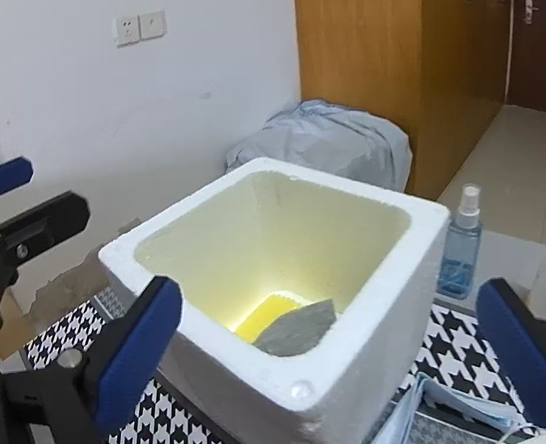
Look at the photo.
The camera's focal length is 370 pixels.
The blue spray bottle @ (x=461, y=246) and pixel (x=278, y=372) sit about 261 millimeters from each other.
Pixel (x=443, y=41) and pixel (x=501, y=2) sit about 1630 millimeters from each other.
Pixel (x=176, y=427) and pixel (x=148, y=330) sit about 249 millimeters from each other.
